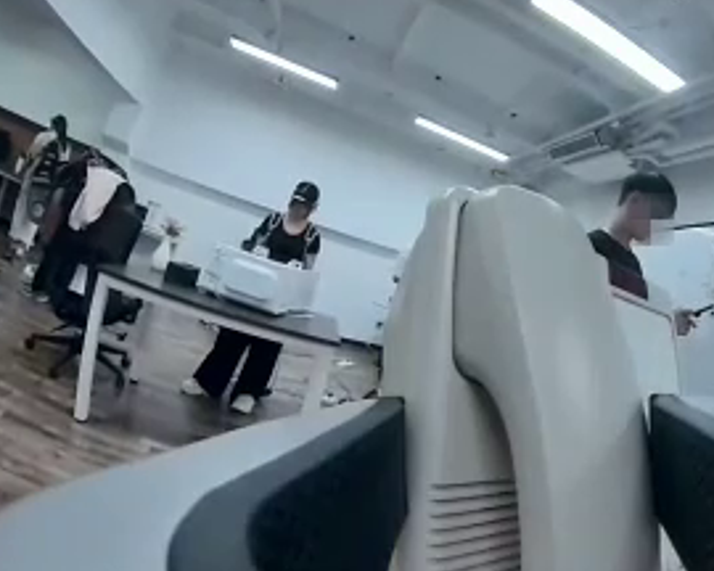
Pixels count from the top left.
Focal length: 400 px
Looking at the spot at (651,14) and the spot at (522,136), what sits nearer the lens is the spot at (651,14).
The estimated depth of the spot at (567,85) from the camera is 3.68 m.
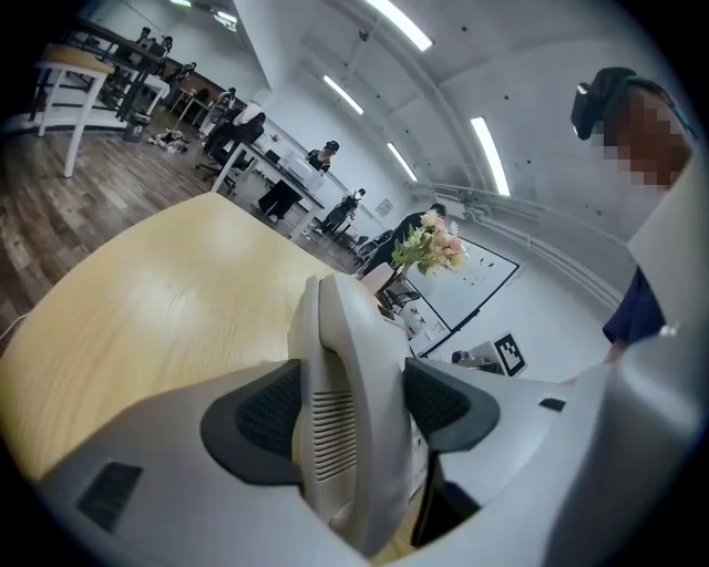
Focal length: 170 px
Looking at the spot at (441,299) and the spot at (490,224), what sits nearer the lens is the spot at (441,299).
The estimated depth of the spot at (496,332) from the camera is 2.33 m.
